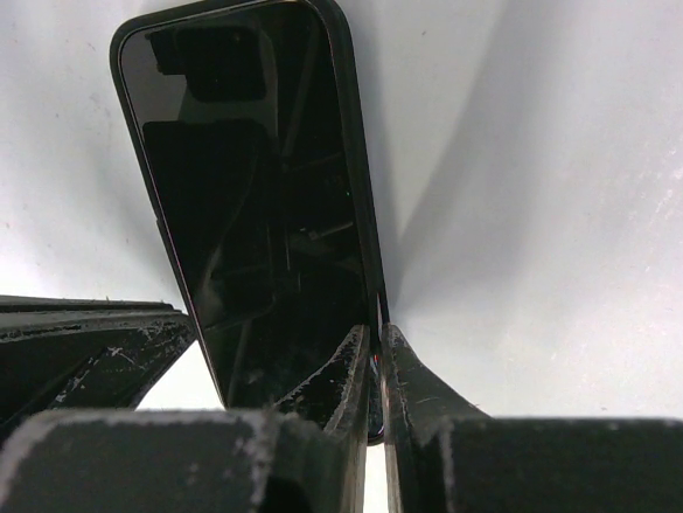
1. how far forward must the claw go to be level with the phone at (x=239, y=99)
Roughly 1.6 in
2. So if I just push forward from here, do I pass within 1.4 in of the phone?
No
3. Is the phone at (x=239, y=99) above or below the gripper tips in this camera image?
Above
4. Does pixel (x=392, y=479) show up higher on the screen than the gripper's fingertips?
No
